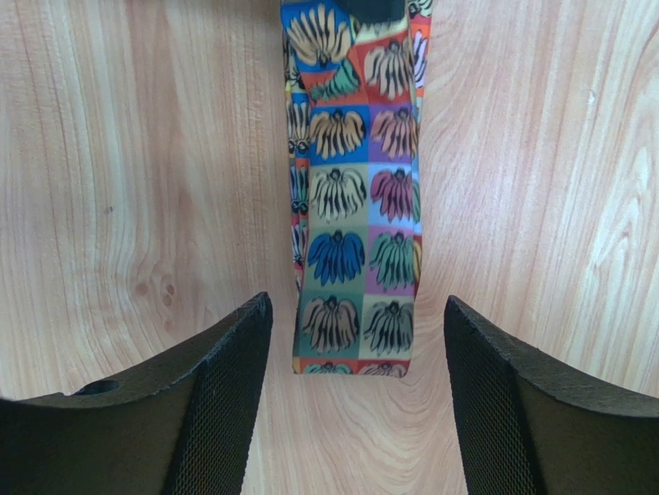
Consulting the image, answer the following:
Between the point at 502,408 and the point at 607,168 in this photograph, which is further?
the point at 607,168

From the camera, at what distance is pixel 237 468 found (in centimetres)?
11.0

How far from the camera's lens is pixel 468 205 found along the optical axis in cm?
17.4

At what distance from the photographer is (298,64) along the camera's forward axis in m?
0.134

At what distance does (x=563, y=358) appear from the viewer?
19.8 centimetres

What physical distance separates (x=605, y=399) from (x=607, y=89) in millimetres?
137

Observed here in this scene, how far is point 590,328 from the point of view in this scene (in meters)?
0.192

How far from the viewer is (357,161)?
133mm

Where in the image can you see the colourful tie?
(358, 196)

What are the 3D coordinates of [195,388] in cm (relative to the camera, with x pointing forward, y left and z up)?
(8.2, 2.4, -2.5)

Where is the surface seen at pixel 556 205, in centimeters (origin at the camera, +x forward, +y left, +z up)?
(17.3, -9.1, 1.7)

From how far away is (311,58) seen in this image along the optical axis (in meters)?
0.131

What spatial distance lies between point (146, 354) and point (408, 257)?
0.128 meters

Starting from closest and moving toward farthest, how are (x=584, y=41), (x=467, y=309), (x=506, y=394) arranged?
(x=506, y=394) < (x=467, y=309) < (x=584, y=41)

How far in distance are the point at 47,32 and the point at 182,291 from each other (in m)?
0.102

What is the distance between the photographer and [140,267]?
7.23 inches

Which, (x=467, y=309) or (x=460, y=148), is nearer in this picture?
(x=467, y=309)

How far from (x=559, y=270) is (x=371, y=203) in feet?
0.331
